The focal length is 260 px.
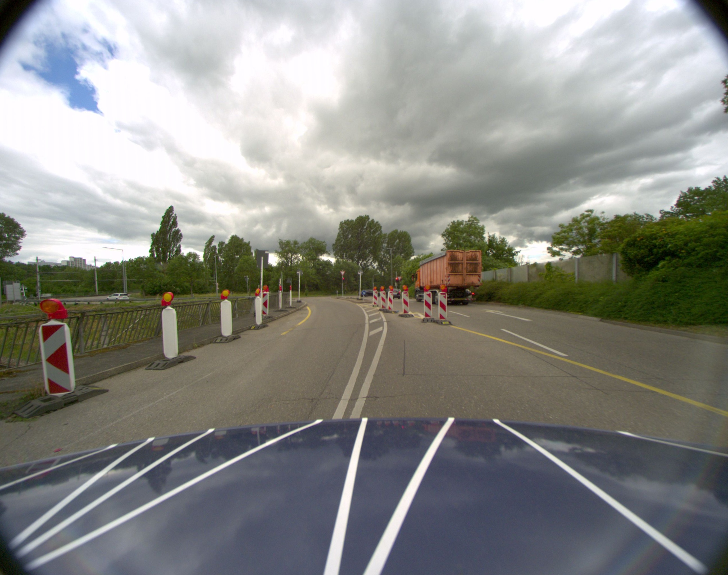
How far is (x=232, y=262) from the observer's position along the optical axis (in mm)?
76583

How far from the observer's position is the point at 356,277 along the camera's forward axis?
75.9 meters

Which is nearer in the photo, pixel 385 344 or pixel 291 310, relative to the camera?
pixel 385 344

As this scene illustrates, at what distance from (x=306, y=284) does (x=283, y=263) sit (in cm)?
857

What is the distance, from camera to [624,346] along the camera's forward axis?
6.58 meters

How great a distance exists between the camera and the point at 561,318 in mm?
10954

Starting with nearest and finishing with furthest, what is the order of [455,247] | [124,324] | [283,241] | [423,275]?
[124,324] < [423,275] < [455,247] < [283,241]

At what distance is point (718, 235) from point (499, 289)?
36.2ft

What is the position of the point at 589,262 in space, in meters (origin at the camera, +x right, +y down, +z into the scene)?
(10.58, -1.32, 12.05)

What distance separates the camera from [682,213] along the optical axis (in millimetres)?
25858

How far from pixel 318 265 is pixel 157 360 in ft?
214

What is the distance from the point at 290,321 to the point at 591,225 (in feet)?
51.9

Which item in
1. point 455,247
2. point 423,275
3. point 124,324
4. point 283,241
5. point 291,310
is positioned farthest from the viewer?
point 283,241

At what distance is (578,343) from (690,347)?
86.2 inches

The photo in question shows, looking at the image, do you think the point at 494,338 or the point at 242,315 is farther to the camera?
the point at 242,315

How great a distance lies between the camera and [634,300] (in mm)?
8167

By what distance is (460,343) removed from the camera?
24.6 ft

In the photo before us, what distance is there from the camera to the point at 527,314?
13370 mm

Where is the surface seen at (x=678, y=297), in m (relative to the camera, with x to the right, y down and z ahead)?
(8.90, 0.20, 7.27)

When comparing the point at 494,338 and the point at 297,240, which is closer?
the point at 494,338

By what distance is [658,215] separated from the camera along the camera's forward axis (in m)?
29.0

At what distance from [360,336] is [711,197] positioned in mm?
38420

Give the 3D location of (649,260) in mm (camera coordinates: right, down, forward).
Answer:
(9706, -1036, 8736)
